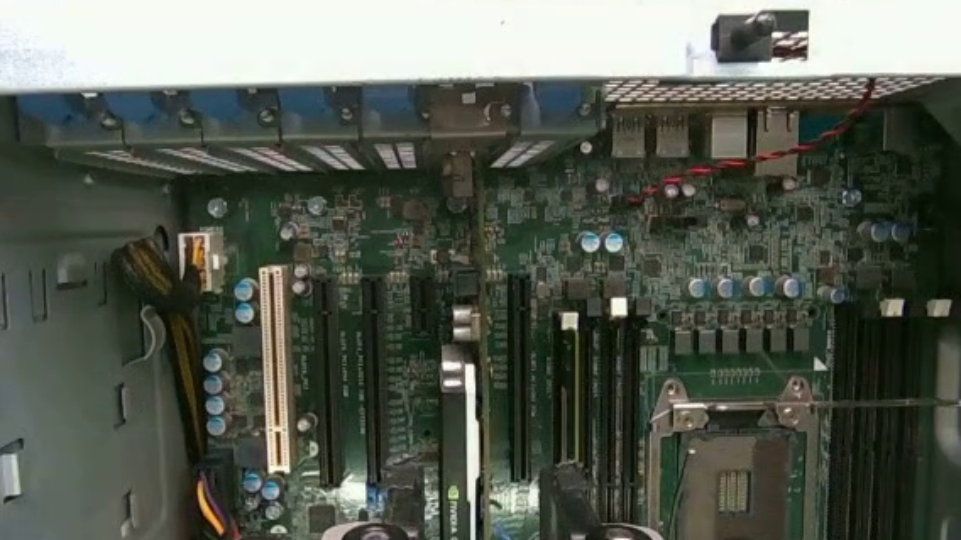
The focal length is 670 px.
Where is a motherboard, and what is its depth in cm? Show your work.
Position in the image: (425, 339)
Endpoints: (209, 446), (840, 347)
Size in the image = √((840 - 209)² + (446 - 347)²) = 639 px
Physical size ≈ 27.9 cm
Depth = focal length · physical size / size in the image = 670 · 27.9 / 639 = 29.3 cm
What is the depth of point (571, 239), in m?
0.284
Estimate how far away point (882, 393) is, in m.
0.291
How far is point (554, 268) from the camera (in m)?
0.285
